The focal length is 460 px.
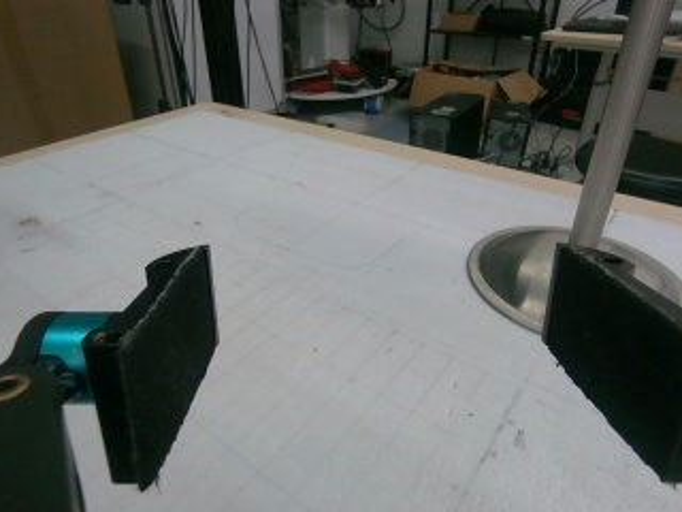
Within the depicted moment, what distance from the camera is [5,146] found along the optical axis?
167.2 centimetres

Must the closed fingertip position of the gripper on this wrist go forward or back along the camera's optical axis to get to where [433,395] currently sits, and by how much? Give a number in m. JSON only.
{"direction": "forward", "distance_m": 0.134}

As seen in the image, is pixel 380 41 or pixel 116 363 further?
pixel 380 41

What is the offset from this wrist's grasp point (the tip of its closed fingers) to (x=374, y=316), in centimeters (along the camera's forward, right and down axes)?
(18.9, 1.5, 3.3)

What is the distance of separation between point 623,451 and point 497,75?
290.1 centimetres

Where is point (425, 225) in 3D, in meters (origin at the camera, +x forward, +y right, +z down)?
(0.405, 0.073, -0.027)

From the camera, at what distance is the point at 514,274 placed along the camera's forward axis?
1.096ft

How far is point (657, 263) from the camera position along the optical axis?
33.7 centimetres

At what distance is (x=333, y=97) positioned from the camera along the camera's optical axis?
3.035 metres

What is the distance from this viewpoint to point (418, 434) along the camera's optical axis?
226mm

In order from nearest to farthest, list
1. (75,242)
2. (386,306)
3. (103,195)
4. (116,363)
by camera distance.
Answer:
1. (116,363)
2. (386,306)
3. (75,242)
4. (103,195)

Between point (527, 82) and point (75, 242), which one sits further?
point (527, 82)

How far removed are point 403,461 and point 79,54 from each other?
2067 millimetres

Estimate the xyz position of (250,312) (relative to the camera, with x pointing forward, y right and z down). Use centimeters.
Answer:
(30.5, -6.0, 3.7)

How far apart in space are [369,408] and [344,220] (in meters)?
0.207

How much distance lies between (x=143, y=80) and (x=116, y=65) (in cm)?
38.5

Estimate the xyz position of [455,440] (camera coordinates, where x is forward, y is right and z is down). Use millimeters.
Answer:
(223, 55, 89)

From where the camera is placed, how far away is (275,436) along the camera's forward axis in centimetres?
22.6

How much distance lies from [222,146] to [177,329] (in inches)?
21.38

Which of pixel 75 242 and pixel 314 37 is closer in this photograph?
pixel 75 242

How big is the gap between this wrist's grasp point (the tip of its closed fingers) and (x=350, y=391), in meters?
0.152

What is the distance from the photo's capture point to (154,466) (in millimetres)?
71

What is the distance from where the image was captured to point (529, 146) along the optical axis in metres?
2.503

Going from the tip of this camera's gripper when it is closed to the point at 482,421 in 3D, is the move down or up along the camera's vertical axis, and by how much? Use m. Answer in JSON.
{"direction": "down", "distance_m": 0.076}

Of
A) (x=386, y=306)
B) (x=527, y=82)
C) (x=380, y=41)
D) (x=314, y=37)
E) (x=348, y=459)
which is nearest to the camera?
(x=348, y=459)

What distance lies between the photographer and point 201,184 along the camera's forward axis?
0.485m
